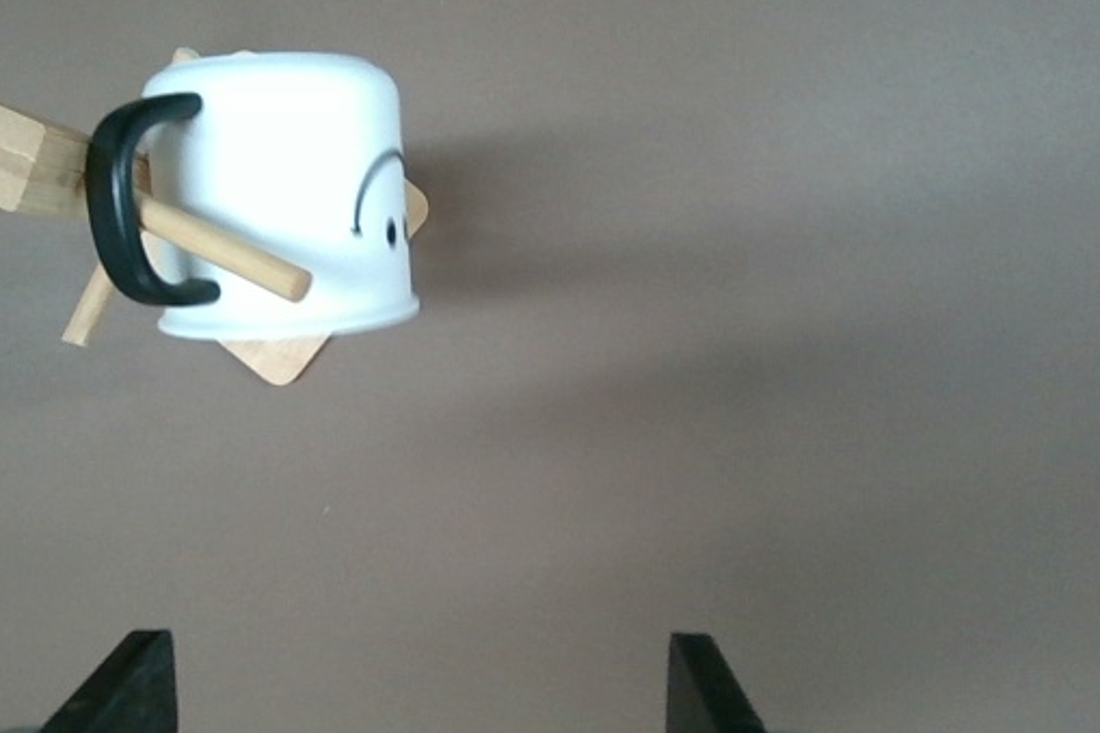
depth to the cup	0.251 metres
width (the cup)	0.096 metres
